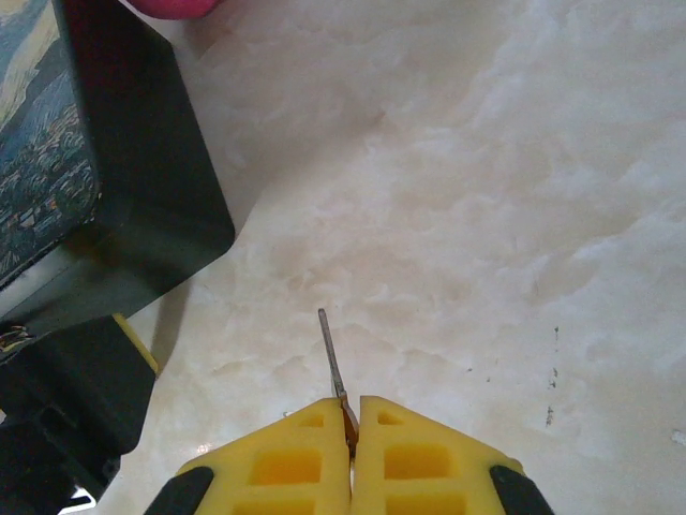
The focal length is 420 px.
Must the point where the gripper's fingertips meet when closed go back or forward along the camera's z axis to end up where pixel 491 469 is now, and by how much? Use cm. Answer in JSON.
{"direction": "back", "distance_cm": 3.0}

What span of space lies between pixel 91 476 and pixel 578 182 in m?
0.222

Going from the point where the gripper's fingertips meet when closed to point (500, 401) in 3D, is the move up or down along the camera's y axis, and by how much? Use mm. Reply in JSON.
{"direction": "down", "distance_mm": 21}

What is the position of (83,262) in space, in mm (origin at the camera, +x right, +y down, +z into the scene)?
(-114, 0, 183)

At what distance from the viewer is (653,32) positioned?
0.168 metres

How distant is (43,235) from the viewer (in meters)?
0.170

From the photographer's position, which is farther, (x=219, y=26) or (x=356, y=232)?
(x=219, y=26)

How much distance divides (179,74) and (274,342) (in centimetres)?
18.9

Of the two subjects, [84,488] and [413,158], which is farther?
[413,158]

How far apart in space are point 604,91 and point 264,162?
0.167 metres

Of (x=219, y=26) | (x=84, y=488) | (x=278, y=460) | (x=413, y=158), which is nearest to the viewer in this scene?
(x=278, y=460)

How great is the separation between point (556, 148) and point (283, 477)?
0.167 metres

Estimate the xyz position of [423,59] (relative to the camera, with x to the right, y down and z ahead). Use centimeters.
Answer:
(4.0, -10.0, 20.8)

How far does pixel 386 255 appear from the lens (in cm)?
20.0

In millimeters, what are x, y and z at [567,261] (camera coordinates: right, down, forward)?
(90, 0, 168)

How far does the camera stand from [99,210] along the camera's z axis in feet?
0.536

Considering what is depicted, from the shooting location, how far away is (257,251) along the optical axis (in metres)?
0.231

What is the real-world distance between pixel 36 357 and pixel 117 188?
2.74 inches

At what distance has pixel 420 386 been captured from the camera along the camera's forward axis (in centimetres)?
18.4

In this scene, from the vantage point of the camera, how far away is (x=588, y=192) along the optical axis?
16.8cm

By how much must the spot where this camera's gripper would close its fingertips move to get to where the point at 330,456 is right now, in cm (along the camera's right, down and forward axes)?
(-0.3, -0.4, -2.6)

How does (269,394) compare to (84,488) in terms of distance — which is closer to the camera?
(84,488)

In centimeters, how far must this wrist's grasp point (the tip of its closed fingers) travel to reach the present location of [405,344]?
10.0

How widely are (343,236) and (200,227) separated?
7.2 centimetres

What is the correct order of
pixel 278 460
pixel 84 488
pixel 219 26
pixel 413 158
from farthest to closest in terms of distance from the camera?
pixel 219 26 → pixel 413 158 → pixel 84 488 → pixel 278 460

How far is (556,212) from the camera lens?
0.172 m

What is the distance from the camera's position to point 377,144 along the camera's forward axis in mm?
211
